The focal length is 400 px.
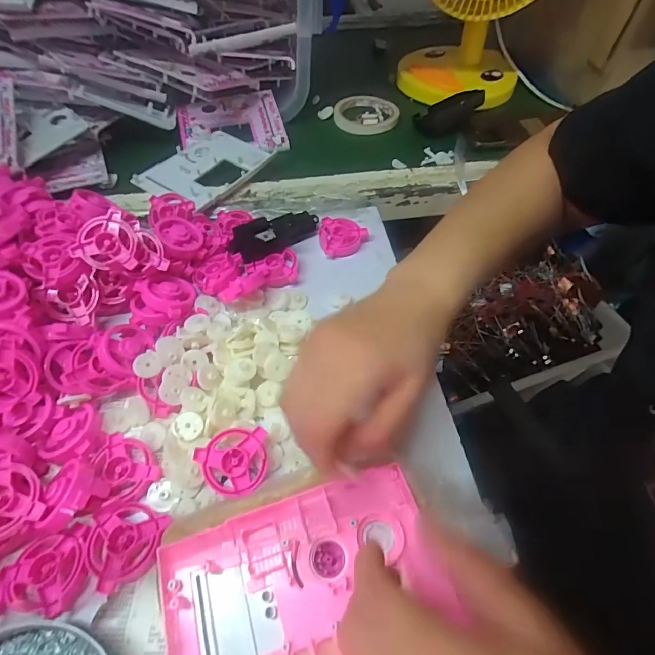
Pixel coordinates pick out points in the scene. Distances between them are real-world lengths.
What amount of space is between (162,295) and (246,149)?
260 millimetres

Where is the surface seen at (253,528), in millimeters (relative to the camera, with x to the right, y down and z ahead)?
(-48, 131, 261)

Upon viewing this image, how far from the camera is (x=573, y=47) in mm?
577

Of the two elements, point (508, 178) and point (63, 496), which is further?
point (508, 178)

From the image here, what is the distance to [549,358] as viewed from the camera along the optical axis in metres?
0.677

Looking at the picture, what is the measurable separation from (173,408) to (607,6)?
72.5 cm

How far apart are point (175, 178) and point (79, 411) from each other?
30.4 centimetres

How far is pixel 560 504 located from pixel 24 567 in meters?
0.404

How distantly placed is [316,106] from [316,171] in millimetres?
184

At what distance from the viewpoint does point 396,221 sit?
21.01 inches

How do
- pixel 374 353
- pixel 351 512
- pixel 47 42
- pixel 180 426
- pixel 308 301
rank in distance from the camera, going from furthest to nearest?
pixel 47 42, pixel 308 301, pixel 180 426, pixel 351 512, pixel 374 353

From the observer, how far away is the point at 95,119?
0.533 metres

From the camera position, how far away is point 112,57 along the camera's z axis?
50.7 centimetres

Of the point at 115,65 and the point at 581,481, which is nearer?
the point at 581,481

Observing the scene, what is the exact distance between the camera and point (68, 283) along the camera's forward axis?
0.363m

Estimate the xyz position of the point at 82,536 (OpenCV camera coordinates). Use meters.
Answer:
(-0.170, 0.145, 0.276)

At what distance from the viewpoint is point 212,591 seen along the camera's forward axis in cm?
24.4

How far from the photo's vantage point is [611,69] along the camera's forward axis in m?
0.579

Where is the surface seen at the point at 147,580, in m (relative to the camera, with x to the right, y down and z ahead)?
(-0.122, 0.171, 0.270)

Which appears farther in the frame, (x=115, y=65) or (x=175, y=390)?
(x=115, y=65)

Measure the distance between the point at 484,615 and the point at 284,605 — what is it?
12.8 cm

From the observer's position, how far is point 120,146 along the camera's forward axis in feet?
1.865

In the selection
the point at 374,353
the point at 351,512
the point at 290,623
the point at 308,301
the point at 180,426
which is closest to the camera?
the point at 374,353
